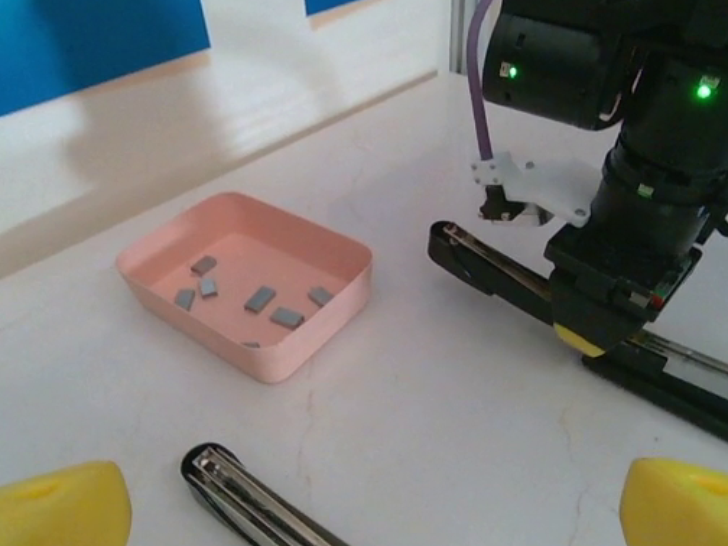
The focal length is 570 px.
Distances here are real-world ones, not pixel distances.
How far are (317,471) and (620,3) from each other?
0.960 feet

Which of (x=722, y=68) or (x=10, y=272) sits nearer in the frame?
(x=722, y=68)

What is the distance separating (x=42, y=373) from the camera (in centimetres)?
41.7

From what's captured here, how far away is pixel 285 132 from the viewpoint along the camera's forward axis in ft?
2.25

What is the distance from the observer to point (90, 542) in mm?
83

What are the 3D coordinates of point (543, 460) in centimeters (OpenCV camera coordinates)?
(10.8, 11.3, 34.0)

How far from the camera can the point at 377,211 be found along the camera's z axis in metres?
0.56

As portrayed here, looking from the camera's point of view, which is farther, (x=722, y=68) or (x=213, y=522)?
(x=213, y=522)

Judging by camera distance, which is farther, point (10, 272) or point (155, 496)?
point (10, 272)

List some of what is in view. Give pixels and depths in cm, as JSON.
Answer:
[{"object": "pink tray", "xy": [335, 311], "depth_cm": 41.1}, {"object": "table", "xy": [480, 438], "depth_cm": 35.4}]

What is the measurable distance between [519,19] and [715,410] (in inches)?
10.21

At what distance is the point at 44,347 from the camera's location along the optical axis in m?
0.44

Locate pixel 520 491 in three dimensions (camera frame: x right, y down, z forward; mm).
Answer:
(90, 126, 325)

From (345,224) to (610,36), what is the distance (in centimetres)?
32.0

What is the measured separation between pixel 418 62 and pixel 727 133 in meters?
0.60

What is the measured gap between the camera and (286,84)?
0.66 metres

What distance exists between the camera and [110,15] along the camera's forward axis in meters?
0.50

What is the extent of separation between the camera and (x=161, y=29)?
533 mm
